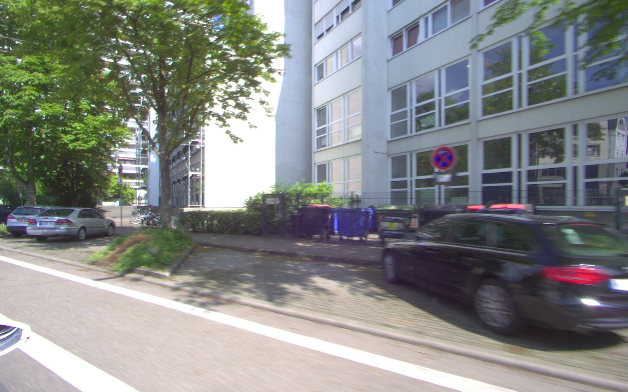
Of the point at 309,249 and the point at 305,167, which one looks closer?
the point at 309,249

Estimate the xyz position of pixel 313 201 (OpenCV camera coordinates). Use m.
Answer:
(-0.04, -0.01, 16.38)

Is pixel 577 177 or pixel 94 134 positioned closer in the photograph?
pixel 577 177

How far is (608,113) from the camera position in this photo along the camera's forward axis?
10.2 meters

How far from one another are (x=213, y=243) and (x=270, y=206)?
347cm

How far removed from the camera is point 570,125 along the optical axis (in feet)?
36.6

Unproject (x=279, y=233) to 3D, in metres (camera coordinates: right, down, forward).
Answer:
(-1.65, 1.43, 15.29)

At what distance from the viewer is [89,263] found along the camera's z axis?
27.0ft

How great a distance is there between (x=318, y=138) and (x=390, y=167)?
20.5 ft

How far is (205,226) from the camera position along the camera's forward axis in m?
16.8

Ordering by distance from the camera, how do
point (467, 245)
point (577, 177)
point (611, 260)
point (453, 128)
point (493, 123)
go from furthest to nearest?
point (453, 128) → point (493, 123) → point (577, 177) → point (467, 245) → point (611, 260)

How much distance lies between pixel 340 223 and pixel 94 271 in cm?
808

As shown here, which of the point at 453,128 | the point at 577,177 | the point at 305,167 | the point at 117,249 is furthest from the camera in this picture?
the point at 305,167

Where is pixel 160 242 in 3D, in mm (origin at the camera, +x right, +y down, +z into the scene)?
(-4103, 1049, 8572)

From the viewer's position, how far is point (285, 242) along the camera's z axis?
13.0 m

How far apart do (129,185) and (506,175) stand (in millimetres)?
50884

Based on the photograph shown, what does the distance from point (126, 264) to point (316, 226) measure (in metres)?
7.19

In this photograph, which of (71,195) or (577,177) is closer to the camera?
(577,177)

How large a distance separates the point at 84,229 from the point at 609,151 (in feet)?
72.5

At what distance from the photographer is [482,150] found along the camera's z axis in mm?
13859

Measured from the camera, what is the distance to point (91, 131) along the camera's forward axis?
1943 centimetres

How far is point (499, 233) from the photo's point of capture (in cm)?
420

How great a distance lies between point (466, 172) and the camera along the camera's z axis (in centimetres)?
1675
